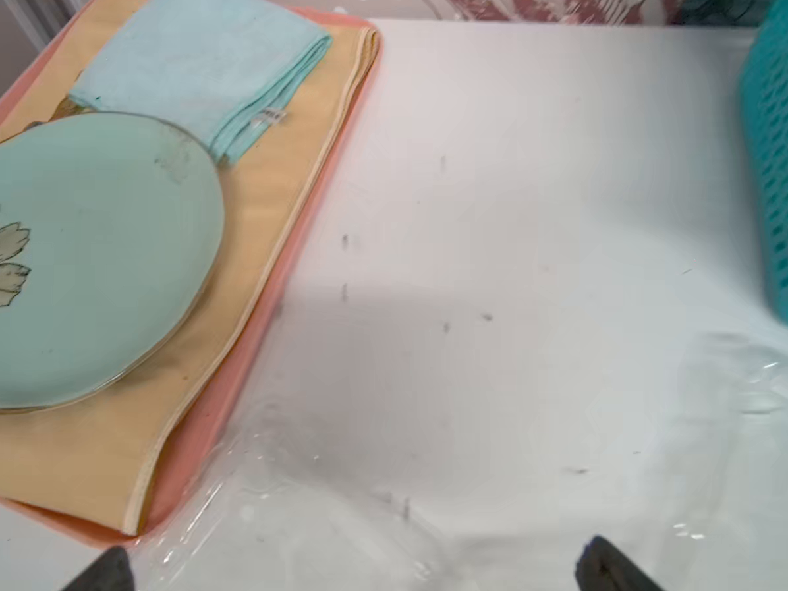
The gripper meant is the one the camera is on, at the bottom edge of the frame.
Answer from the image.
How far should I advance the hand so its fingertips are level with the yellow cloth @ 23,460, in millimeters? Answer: 96 millimeters.
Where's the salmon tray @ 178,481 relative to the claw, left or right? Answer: Left.
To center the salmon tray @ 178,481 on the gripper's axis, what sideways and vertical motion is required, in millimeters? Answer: In the end effector's frame, pointing the fingers straight at the salmon tray @ 178,481 calls for a shift of 82 millimeters to the left and 77 millimeters down.
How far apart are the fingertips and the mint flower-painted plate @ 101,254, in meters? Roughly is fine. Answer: 0.24 meters away.
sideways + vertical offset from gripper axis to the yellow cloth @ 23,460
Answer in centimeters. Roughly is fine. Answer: Shift 15 centimeters to the left and 7 centimeters down.
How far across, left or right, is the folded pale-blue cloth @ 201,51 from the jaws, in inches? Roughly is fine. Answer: That's 4 inches to the left.
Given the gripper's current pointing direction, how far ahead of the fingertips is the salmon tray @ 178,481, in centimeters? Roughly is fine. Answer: Roughly 10 centimeters.
